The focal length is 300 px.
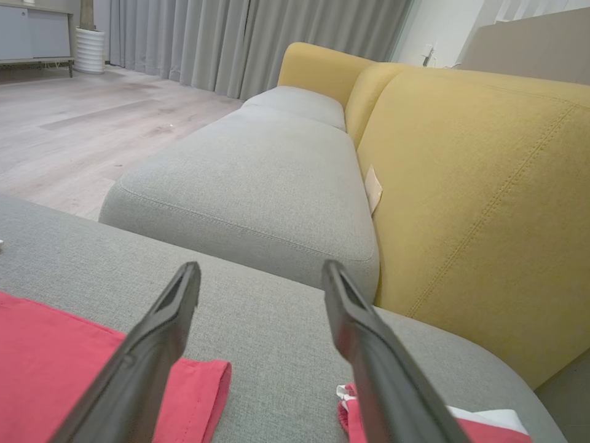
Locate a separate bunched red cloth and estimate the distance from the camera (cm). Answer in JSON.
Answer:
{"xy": [477, 427], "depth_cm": 22.2}

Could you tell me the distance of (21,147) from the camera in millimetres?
1214

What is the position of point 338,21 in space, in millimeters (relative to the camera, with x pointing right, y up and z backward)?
(411, 1948, -3146)

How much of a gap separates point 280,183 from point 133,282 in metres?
0.43

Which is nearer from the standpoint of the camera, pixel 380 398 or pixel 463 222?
pixel 380 398

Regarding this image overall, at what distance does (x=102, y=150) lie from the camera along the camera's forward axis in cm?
141.2

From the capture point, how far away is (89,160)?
1283 millimetres

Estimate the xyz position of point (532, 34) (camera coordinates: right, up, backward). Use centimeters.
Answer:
(71.9, 56.7, -101.4)

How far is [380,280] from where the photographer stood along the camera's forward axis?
61.1 centimetres

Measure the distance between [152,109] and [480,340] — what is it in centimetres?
246.6

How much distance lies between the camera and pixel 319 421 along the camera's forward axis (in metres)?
0.23

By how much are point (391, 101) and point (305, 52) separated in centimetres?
169.5

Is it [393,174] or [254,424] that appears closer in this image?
[254,424]

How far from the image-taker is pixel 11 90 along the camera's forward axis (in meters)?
1.81

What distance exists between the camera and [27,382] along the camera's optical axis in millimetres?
175

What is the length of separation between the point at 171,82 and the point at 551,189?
3.75m

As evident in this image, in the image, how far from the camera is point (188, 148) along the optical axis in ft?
2.36

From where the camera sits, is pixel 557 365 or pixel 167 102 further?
pixel 167 102
